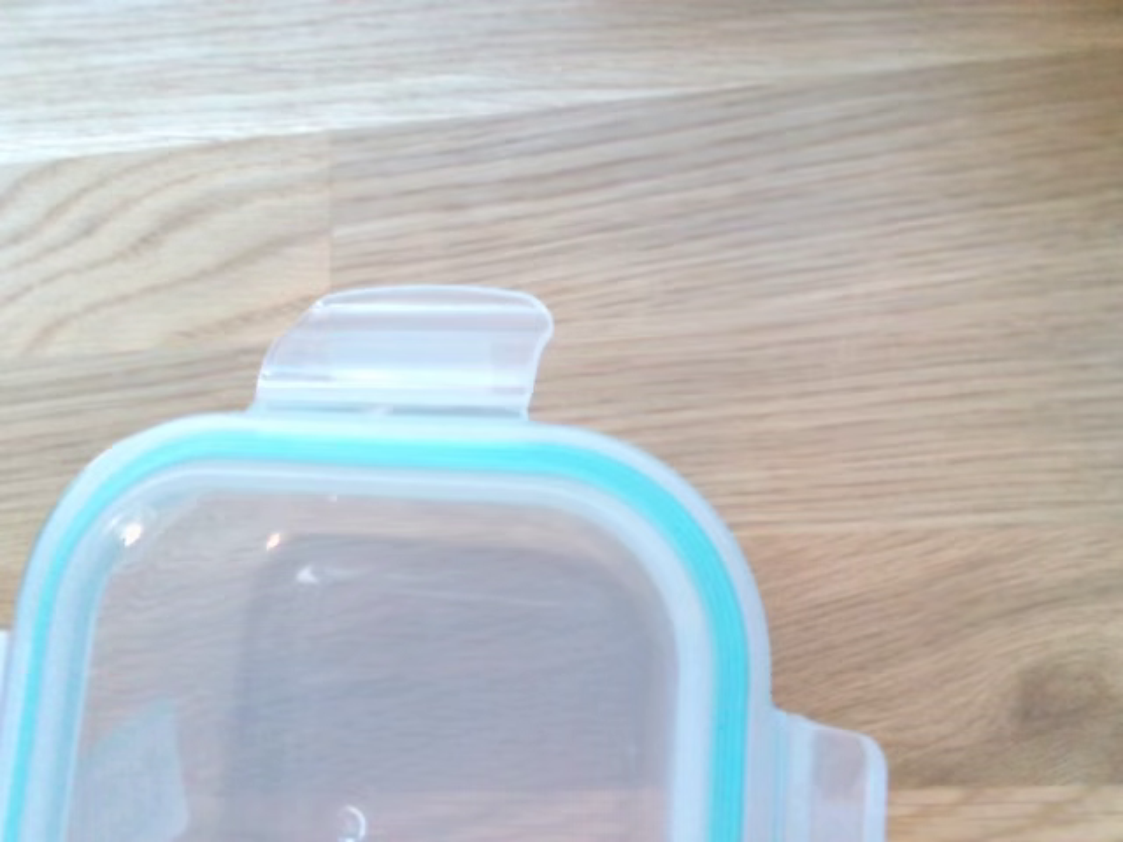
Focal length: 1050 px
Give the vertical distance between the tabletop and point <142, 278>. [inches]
0.0 in
